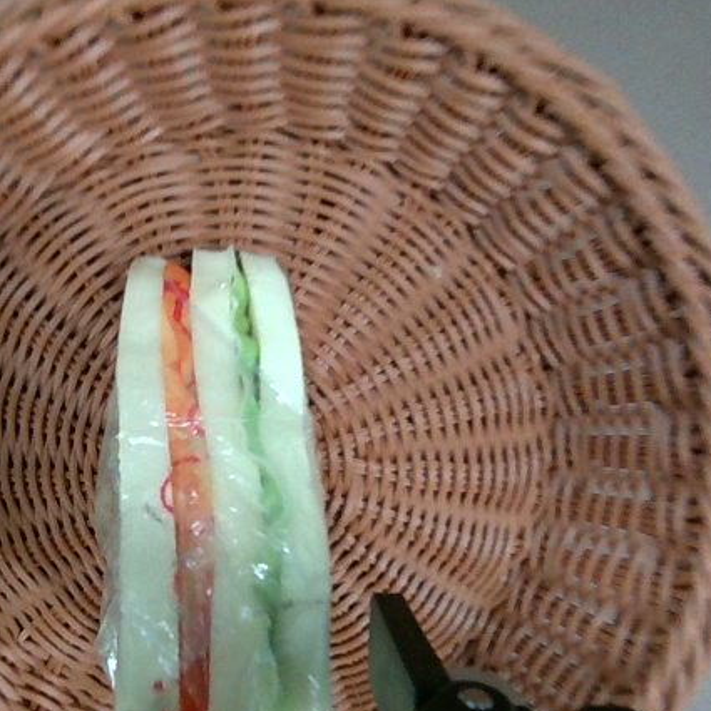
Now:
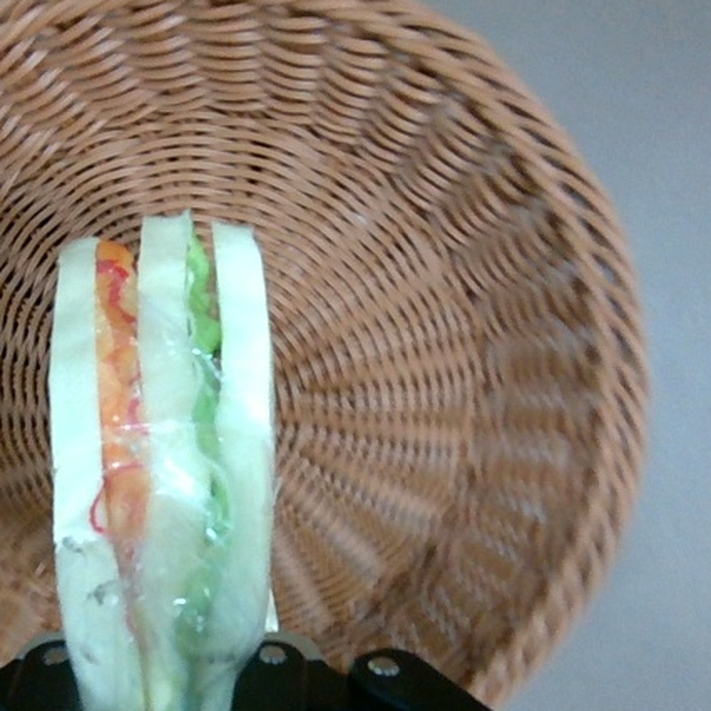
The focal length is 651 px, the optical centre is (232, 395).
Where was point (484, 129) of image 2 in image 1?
[603, 188]
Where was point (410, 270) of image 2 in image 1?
[485, 333]
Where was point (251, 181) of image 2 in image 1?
[318, 216]
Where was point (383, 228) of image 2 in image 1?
[460, 284]
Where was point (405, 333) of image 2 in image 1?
[474, 403]
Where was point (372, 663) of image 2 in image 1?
on the gripper
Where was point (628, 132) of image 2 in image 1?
out of view
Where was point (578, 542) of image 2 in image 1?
[665, 660]
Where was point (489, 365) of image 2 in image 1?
[558, 445]
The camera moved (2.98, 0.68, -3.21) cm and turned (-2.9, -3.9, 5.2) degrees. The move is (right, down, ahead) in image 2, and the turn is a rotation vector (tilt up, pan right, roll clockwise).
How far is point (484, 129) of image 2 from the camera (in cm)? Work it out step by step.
In image 1: (603, 188)
Lens distortion: small
With the camera's turn undone = (603, 188) rotated by (2.9, 3.9, -5.2) degrees = (649, 104)
Shift in x = 649 − 484 = 165 px
Pixels from centre = 649 − 232 = 417 px
Depth = (focal length × move right − pixels from centre × move ahead) ÷ shift = (651 × 2.98 − 417 × (-3.21)) ÷ 165 = (1939.98 − (-1338.57)) ÷ 165 = 3278.55 ÷ 165 = 19.9 cm
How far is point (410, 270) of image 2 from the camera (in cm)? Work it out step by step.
In image 1: (485, 333)
Lens distortion: small
With the camera's turn undone = (485, 333) rotated by (2.9, 3.9, -5.2) degrees = (531, 272)
Shift in x = 531 − 410 = 121 px
Pixels from centre = 531 − 232 = 299 px
Depth = (focal length × move right − pixels from centre × move ahead) ÷ shift = (651 × 2.98 − 299 × (-3.21)) ÷ 121 = (1939.98 − (-959.79)) ÷ 121 = 2899.77 ÷ 121 = 24.0 cm
